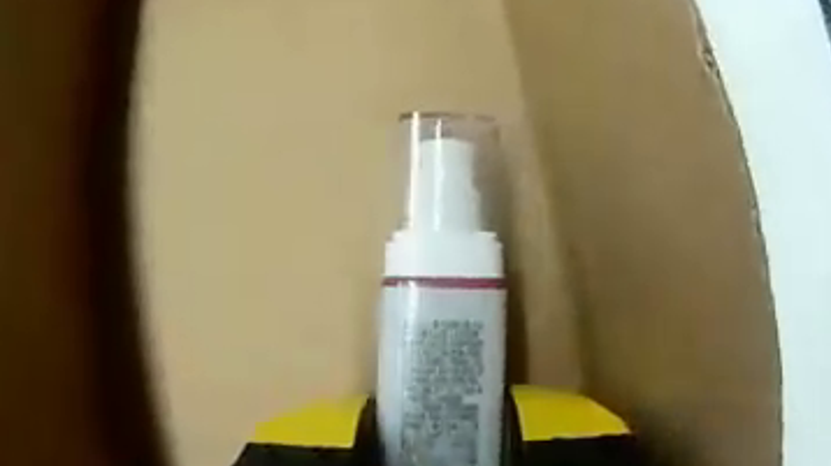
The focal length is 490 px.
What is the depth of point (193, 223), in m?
0.139
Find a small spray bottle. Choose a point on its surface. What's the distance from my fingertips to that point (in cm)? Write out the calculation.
Where the fingertips would meet: pixel (412, 369), depth: about 12.4 cm
Small spray bottle: pixel (442, 314), depth: about 10.7 cm
Ahead = object depth - fingertip depth = 10.7 - 12.4 = -1.7 cm
Right of the fingertips: about 0.7 cm
Down from the fingertips: about -2.1 cm
Total distance = sqrt(ahead^2 + right^2 + down^2) = sqrt((-1.7)^2 + 0.7^2 + (-2.1)^2) = 2.8 cm
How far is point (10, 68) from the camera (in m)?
0.102
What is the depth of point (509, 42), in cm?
15.0
